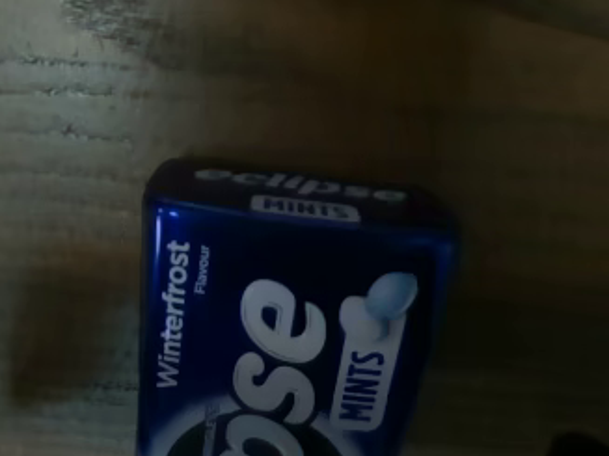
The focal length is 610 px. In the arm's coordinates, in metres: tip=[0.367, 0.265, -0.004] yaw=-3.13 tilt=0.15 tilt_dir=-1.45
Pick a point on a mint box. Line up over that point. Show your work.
Mint box: pixel (287, 389)
Spot straight below the gripper: (266, 431)
Gap right in the picture ≈ 0.003 m
Gap up in the picture ≈ 0.018 m
Picture right, in the arm's axes = (cos(yaw), sin(yaw)) = (cos(-3.13), sin(-3.13)) = (-1.000, -0.012)
Picture up, in the arm's axes = (-sin(yaw), cos(yaw)) = (0.012, -1.000)
Move = gap right × picture right + gap up × picture up = 0.003 × (-1.000, -0.012) + 0.018 × (0.012, -1.000) = (-0.003, -0.018) m
Goal = tip + move = (0.367, 0.265) + (-0.003, -0.018) = (0.364, 0.247) m
Distance to move = √((-0.003)² + (-0.018)²) = 0.018 m
Lined up to begin with (within 0.02 m)? 0.018 < 0.02, so yes
